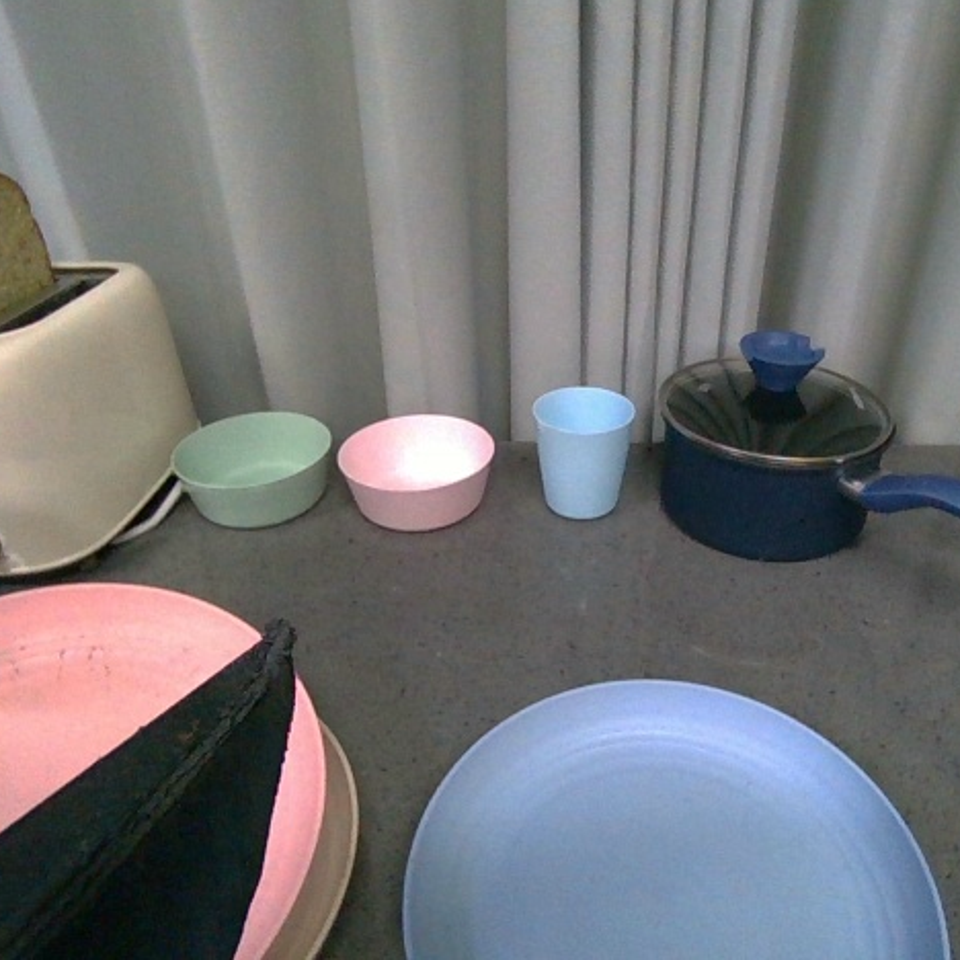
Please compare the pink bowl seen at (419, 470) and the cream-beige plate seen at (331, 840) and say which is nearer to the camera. cream-beige plate
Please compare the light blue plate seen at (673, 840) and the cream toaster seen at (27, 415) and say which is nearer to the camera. light blue plate
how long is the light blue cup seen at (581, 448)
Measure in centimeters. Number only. 10.4
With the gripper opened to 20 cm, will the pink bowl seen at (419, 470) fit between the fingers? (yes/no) yes
